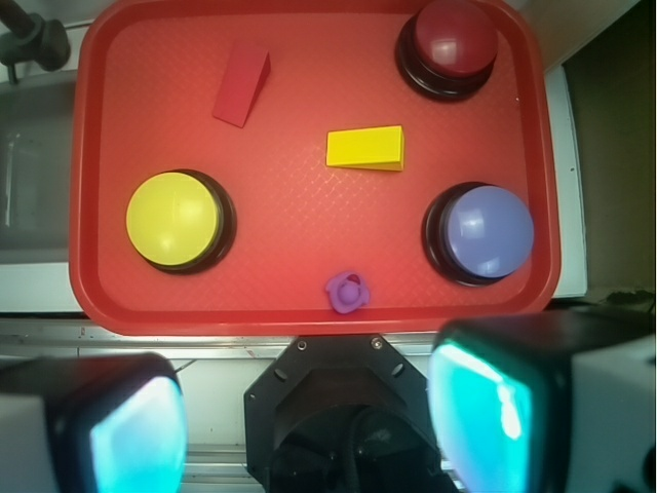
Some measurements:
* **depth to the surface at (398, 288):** 286 millimetres
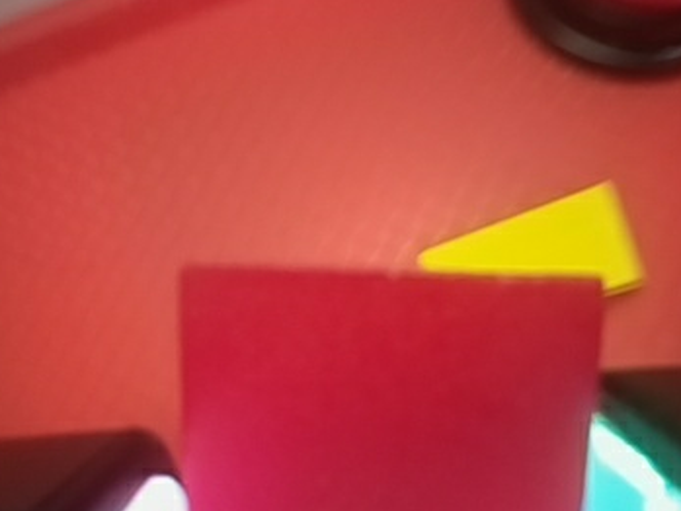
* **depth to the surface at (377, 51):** 230 millimetres
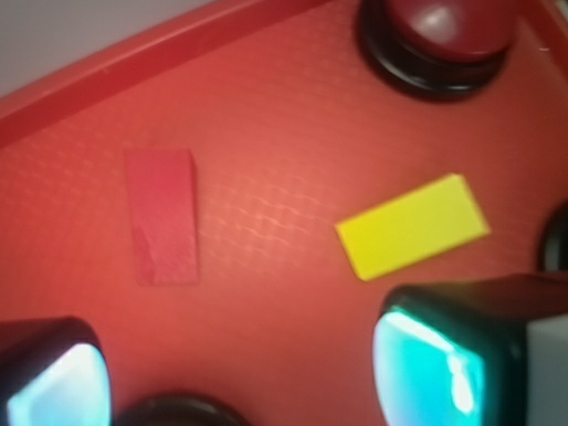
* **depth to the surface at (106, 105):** 188 millimetres
